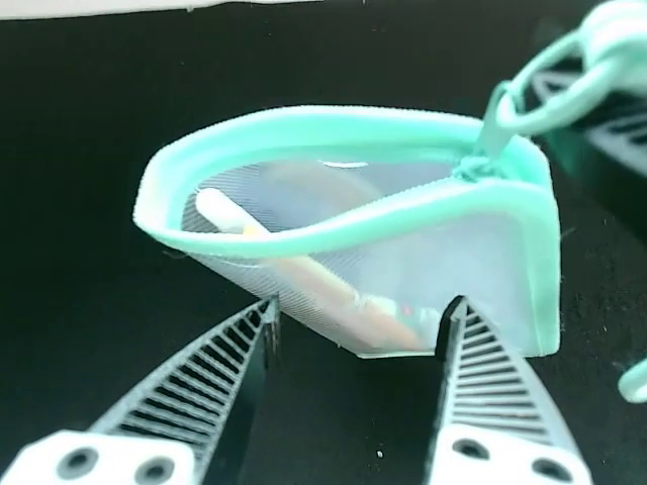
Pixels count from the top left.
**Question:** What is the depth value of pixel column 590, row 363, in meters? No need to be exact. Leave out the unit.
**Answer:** 0.30

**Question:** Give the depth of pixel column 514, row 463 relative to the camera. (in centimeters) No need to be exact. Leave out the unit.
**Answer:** 8

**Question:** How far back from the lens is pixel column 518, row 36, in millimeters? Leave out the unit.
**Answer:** 418

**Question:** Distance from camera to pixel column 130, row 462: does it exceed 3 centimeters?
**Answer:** yes

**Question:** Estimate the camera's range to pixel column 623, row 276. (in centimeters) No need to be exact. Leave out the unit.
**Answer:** 32

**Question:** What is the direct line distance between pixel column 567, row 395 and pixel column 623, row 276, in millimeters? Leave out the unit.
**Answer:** 95

